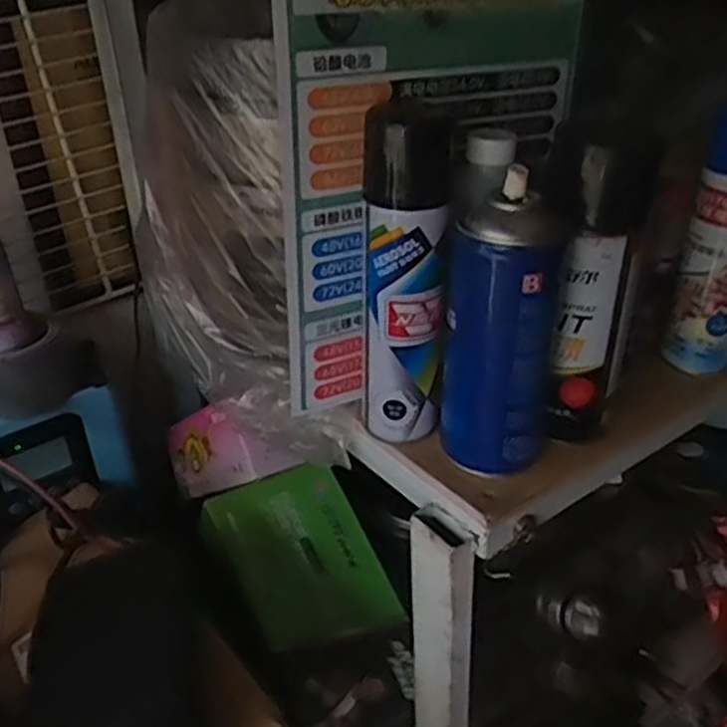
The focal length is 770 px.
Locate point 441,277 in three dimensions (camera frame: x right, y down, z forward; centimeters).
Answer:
(4.7, -5.1, 45.5)

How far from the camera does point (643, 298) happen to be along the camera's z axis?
0.576m

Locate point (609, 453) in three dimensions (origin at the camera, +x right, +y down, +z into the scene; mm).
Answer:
(172, 63, 535)

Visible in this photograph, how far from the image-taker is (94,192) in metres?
0.745

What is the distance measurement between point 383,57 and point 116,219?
16.19 inches

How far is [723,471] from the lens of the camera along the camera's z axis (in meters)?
0.986

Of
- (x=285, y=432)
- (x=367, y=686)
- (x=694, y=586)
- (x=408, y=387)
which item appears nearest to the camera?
(x=408, y=387)

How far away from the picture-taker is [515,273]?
0.414m

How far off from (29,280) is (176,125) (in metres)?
0.332

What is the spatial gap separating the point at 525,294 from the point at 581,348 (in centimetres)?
8.0

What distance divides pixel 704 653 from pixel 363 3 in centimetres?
78.0

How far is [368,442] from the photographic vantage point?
1.757ft

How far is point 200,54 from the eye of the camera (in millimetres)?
472

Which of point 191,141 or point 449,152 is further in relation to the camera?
point 191,141

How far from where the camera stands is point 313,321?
496 millimetres

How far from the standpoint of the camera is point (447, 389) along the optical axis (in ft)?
1.594

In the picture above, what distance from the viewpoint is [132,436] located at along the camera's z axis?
865mm

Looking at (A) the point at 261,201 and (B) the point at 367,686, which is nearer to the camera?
(A) the point at 261,201

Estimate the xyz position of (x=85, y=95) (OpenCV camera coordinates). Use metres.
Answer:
(-0.260, -0.250, 0.713)

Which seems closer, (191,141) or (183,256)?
(191,141)

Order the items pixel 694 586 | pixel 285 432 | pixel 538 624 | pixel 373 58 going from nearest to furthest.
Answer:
1. pixel 373 58
2. pixel 285 432
3. pixel 538 624
4. pixel 694 586

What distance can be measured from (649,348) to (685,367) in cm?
3.5

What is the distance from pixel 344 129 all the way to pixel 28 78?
1.272 feet
